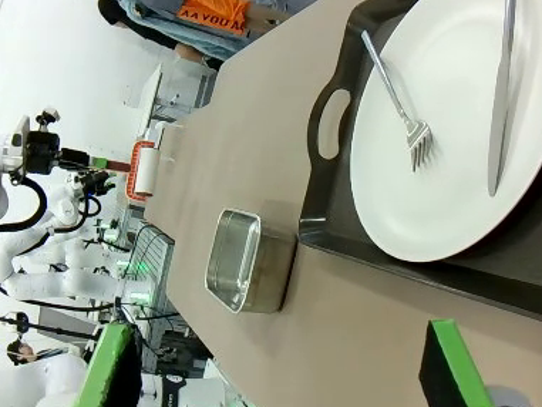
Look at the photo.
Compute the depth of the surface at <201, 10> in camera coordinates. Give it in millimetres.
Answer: 3123 mm.
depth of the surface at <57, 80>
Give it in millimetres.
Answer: 4405 mm.
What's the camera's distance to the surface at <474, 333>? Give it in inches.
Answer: 13.7 in.
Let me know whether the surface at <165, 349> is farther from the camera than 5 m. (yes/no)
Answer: No.
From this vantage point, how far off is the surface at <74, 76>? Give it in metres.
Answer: 4.459 m.
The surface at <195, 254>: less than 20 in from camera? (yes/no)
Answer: No.
